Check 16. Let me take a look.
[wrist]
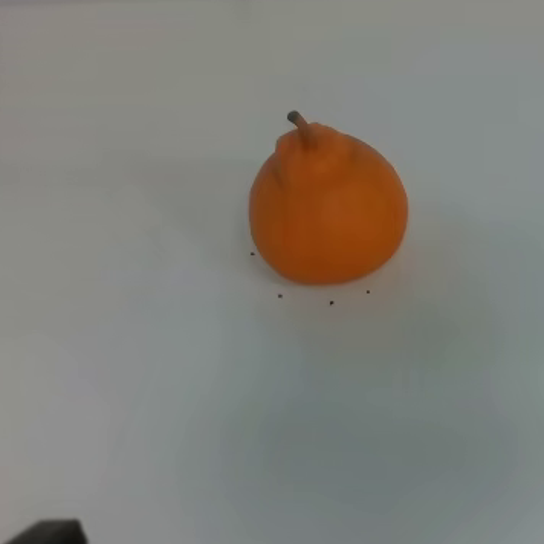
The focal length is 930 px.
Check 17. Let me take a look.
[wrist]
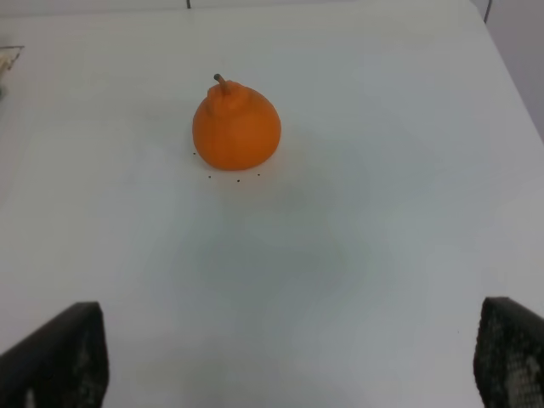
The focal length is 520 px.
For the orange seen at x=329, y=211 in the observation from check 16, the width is 0.083 meters.
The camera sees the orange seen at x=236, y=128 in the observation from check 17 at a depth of 0.463 meters.
